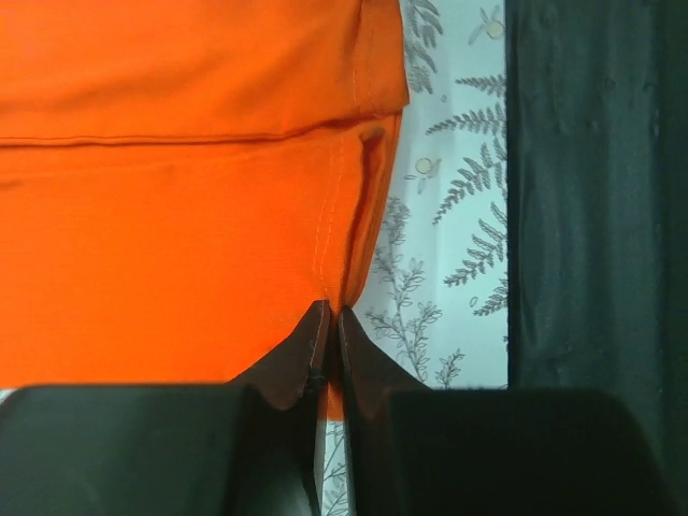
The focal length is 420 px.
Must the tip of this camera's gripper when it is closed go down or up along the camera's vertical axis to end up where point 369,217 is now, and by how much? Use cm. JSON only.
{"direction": "up", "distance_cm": 3.7}

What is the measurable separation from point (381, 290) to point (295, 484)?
135mm

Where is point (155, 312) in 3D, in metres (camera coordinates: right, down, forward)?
(-0.086, 0.024, 0.200)

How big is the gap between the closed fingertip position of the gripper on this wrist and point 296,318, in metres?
0.050

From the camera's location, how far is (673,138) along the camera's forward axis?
0.192 meters

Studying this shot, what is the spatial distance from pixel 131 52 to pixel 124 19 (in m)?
0.016

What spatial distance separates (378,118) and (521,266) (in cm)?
9.5

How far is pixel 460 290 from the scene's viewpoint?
19.8 centimetres

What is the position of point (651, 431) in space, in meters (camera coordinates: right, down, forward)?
(0.024, 0.013, 0.031)

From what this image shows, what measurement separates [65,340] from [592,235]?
9.74 inches

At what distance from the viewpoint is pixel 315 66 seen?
0.189 meters

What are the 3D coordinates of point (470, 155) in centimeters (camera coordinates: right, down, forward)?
(6.4, -5.0, 19.8)

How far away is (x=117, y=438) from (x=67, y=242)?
0.657ft

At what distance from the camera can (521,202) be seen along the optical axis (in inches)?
7.76

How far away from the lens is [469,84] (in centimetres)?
19.9

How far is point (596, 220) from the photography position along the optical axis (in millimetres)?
194

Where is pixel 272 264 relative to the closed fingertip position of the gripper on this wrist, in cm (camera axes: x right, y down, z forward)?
(-2.8, -1.7, 4.7)

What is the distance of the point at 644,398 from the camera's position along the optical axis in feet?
0.625

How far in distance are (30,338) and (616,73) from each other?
0.968ft

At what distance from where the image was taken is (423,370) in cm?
19.8

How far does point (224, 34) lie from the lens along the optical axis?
19.3 cm

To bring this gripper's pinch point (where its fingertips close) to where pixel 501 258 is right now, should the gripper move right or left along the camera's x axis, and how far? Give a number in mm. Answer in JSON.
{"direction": "right", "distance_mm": 79}
